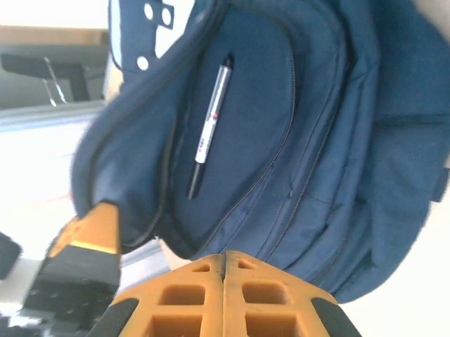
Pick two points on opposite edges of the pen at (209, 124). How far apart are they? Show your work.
Physical size: about 15.7 cm
Opposite edges: (189, 199), (229, 54)
Apparent size = sqrt((229 - 189)^2 + (199 - 54)^2) = 150 px
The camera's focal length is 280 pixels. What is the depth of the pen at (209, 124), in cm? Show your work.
Depth = focal length * physical size / apparent size = 280 * 15.7 / 150 = 29.3 cm
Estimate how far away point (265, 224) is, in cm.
23.0
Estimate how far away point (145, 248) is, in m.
0.776
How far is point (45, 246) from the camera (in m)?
0.669
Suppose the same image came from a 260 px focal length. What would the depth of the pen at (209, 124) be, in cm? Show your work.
Depth = focal length * physical size / apparent size = 260 * 15.7 / 150 = 27.2 cm
